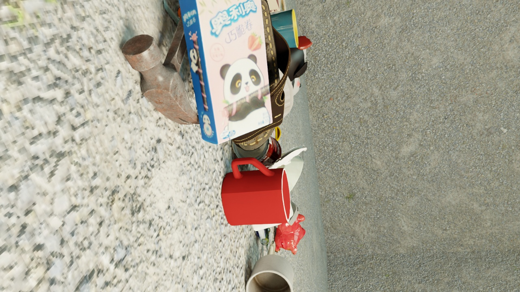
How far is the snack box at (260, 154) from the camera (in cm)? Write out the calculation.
Edges: (234, 155), (281, 148)
Real span ≈ 9.0 cm
Span in the image = √((281 − 234)² + (155 − 148)²) = 48 px
Focal length ≈ 370 px
Depth = focal length × real span / span in the image = 370 × 9.0 / 48 = 69.4 cm
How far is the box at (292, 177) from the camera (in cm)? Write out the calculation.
Edges: (305, 147), (254, 230)
Real span ≈ 18.7 cm
Span in the image = √((305 − 254)² + (230 − 147)²) = 97 px
Depth = focal length × real span / span in the image = 370 × 18.7 / 97 = 71.3 cm
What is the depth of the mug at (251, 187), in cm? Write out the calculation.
Edges: (220, 192), (289, 192)
Real span ≈ 11.2 cm
Span in the image = 289 − 220 = 69 px
Depth = focal length × real span / span in the image = 370 × 11.2 / 69 = 60.1 cm
